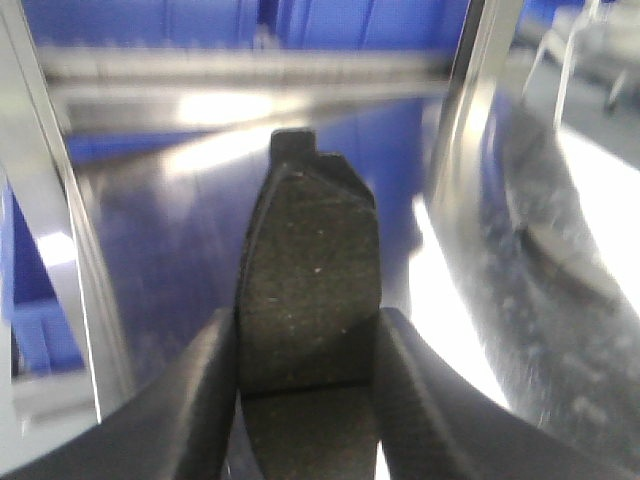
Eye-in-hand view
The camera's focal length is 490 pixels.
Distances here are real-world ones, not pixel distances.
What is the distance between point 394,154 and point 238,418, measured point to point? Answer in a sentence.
Measured point to point, point 394,154 and point 238,418 are 381 millimetres apart.
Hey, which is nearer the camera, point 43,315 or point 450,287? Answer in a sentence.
Between point 43,315 and point 450,287, the lens is nearest to point 450,287.
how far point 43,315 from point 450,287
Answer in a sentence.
The real-world distance between point 43,315 and point 450,287 is approximately 598 millimetres.
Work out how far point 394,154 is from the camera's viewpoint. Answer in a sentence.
The depth of point 394,154 is 601 millimetres.
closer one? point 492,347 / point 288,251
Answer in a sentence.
Looking at point 492,347 and point 288,251, the camera sits closer to point 288,251.
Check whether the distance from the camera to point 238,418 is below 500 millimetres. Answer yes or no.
Yes
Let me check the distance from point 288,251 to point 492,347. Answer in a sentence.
Point 288,251 and point 492,347 are 333 millimetres apart.
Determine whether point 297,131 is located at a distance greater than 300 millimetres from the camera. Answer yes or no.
No
